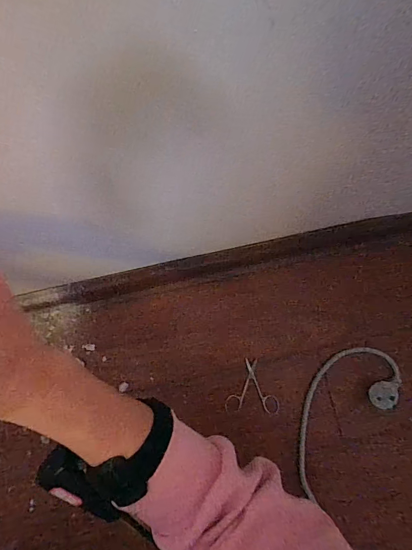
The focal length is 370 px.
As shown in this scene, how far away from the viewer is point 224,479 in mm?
269

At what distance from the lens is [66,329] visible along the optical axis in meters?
0.513

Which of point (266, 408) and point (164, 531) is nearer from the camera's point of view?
point (164, 531)

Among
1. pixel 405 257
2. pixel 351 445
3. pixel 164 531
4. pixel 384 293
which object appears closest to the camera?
pixel 164 531

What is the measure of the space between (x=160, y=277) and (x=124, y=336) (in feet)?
0.321

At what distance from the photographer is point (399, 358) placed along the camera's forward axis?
1.474ft

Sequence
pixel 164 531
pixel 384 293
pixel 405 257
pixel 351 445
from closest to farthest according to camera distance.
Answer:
pixel 164 531
pixel 405 257
pixel 384 293
pixel 351 445

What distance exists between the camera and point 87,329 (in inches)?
20.15

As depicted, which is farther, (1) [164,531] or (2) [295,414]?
(2) [295,414]

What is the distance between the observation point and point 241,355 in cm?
50.6

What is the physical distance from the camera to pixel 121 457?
0.242 m

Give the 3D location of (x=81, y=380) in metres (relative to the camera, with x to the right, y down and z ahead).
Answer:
(-0.082, 0.070, 0.242)

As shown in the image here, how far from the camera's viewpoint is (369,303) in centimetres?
41.9

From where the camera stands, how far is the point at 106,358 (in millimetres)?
509

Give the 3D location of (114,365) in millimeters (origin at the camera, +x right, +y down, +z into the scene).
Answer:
(-127, 126, 509)

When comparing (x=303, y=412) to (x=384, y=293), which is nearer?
(x=384, y=293)

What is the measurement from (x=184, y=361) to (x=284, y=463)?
0.185 m

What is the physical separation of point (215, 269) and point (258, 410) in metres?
0.198

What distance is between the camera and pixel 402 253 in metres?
0.351

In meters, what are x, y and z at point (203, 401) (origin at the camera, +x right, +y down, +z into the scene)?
(-0.004, 0.174, 0.506)

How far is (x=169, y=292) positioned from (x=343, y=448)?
1.044 feet

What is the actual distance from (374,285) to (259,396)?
0.212 metres

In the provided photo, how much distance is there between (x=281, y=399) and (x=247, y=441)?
0.071 m
